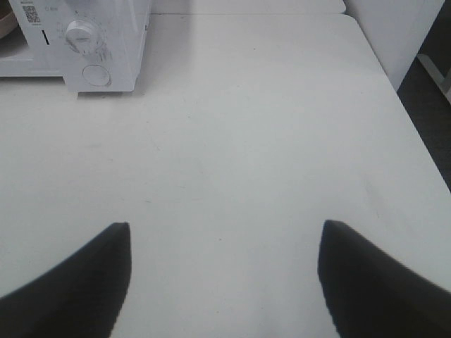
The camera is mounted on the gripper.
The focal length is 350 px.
**Question:** how much do i slide the jaws over and up or down so they're lined up on the smaller round button at <96, 74>
In inches, please. Format: JSON Use signs: + is right and up.
**Answer:** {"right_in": -6.6, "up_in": 0.1}

**Question:** How far is it, along the gripper's heading, from the fingertips to the smaller round button at <96, 74>? In inches, please. Format: JSON
**Answer:** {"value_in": 15.4}

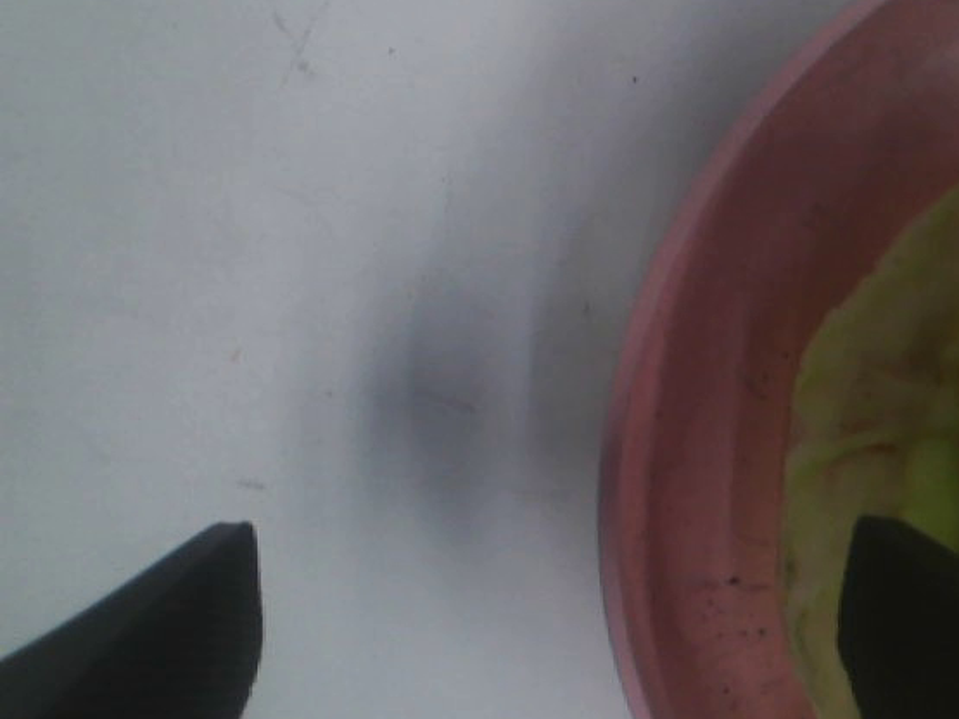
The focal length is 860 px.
**Question:** how much do i slide the jaws over and up or down so they're lined up on the pink plate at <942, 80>
In inches, please. Format: JSON Positive means right and up.
**Answer:** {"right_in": 2.9, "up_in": 2.5}

**Question:** How far is it, along the gripper's heading, from the fingertips to the pink plate? In inches, please. Format: JSON
**Answer:** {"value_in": 2.6}

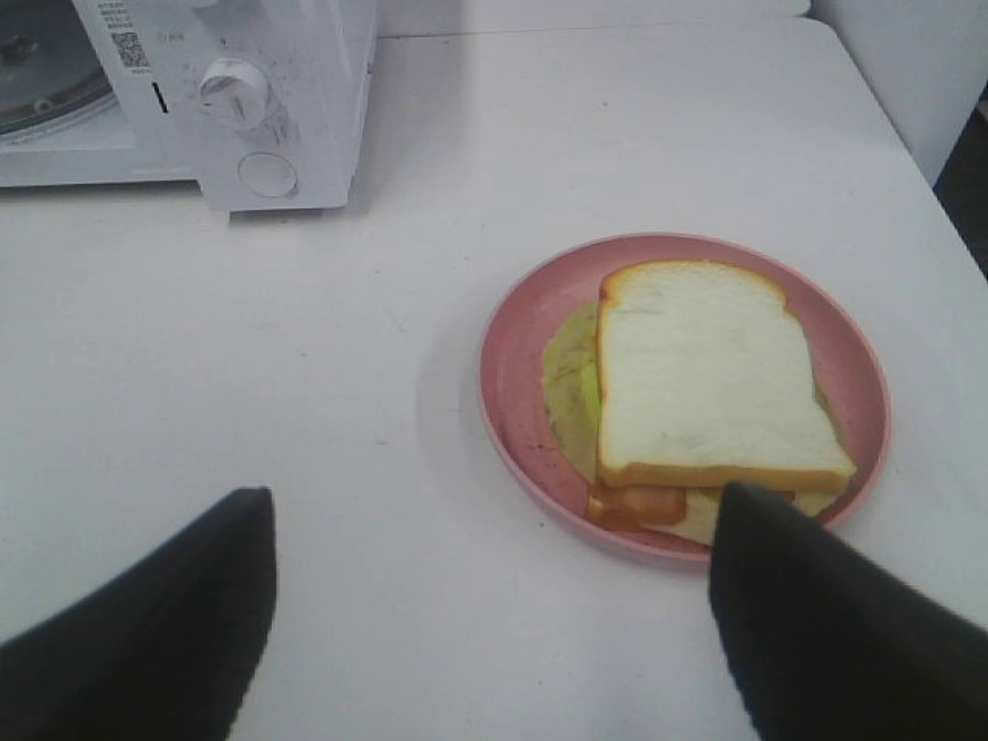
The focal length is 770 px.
**Question:** How far is it, along the gripper's heading, from the fingertips to the smaller round button at <269, 173>? In inches, please. Format: JSON
**Answer:** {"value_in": 15.8}

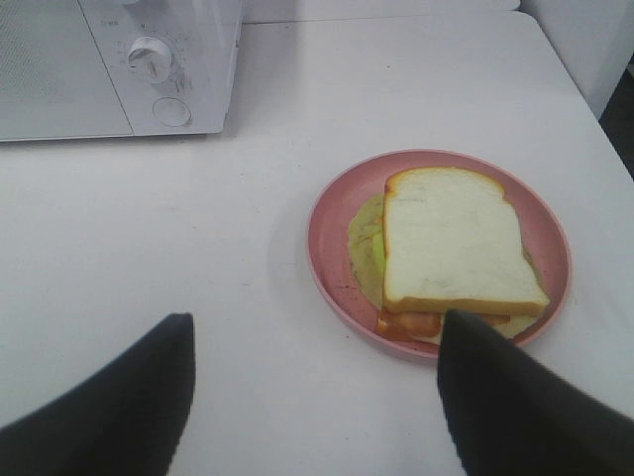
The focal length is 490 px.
**Question:** How far is it, along the gripper's heading, from the fingertips to the pink plate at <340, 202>? In inches, please. Format: JSON
**Answer:** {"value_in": 12.9}

